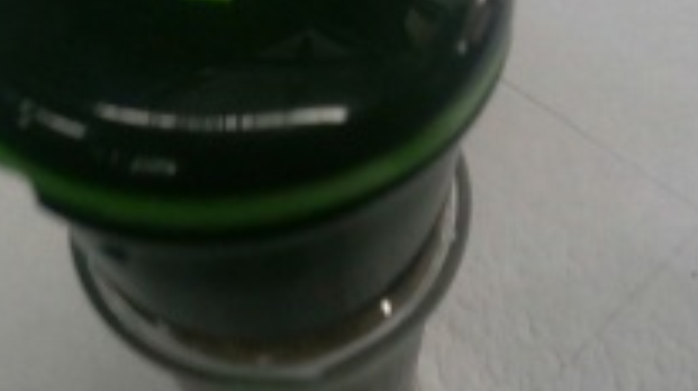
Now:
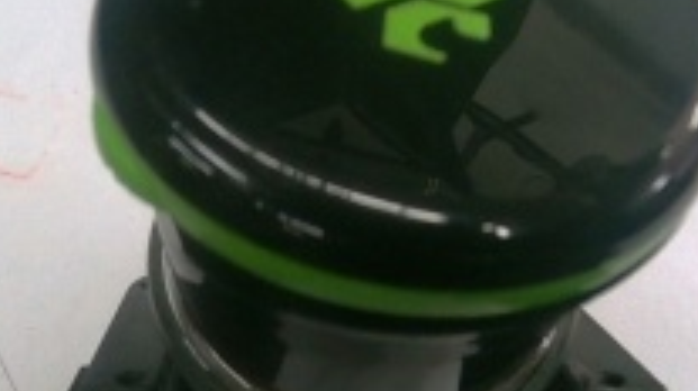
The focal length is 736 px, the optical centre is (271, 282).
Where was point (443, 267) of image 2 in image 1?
on the gripper
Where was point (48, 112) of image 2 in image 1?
out of view
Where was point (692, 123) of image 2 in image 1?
on the gripper
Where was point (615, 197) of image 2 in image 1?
on the gripper
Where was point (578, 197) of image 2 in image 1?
on the gripper
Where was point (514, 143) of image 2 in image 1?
on the gripper
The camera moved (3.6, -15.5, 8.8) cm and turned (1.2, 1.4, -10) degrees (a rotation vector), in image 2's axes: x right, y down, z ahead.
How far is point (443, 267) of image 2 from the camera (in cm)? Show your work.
Match in image 1: it moves with the camera, so can't triangulate
Depth: about 3.5 cm
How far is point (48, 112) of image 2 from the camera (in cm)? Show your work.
Match in image 1: out of view, so can't triangulate
Depth: about 18.3 cm
